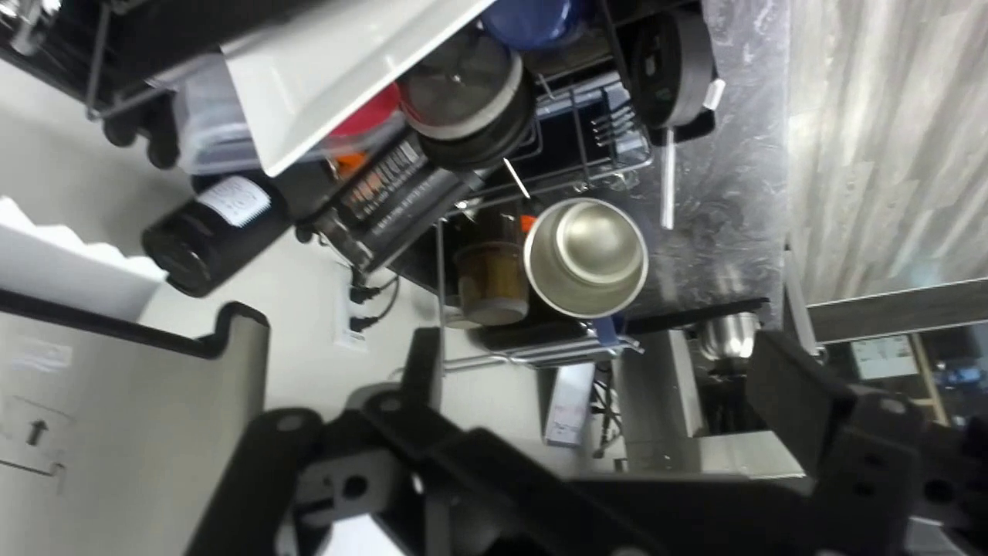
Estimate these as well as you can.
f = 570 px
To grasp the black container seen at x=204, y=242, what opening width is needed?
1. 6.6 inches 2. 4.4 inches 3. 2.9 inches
3. 2.9 inches

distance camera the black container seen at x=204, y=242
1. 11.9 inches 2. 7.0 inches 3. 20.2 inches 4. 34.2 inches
3. 20.2 inches

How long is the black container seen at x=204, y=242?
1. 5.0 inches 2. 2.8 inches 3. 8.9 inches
1. 5.0 inches

